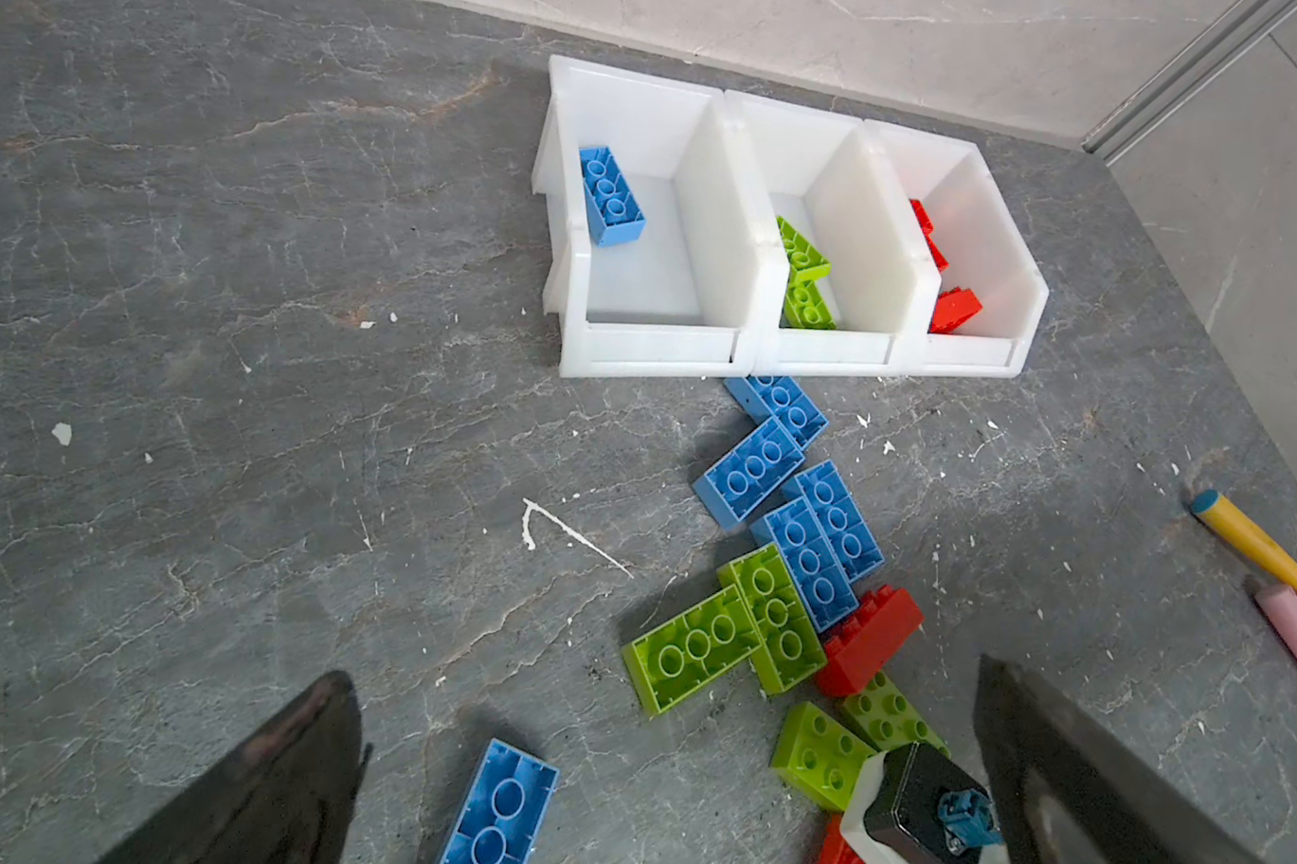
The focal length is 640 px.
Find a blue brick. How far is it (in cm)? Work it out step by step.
Pixel: (765, 394)
Edge pixels: (753, 376), (810, 442)
Span in pixels = √((810 − 753)² + (442 − 376)²) = 87 px
Real span ≈ 5.3 cm
Depth = focal length × real span / span in pixels = 640 × 5.3 / 87 = 39.0 cm
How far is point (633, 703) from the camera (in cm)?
31.2
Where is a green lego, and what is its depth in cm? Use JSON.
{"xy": [822, 758], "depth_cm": 31.4}
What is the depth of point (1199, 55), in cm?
73.2
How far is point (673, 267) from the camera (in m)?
0.45
